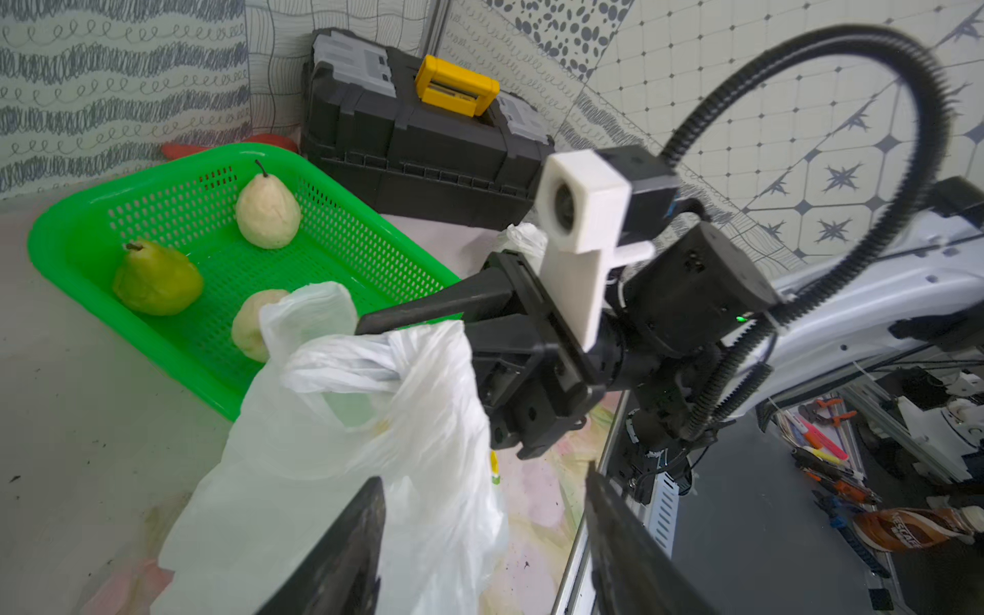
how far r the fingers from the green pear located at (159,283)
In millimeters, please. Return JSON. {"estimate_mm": 400}
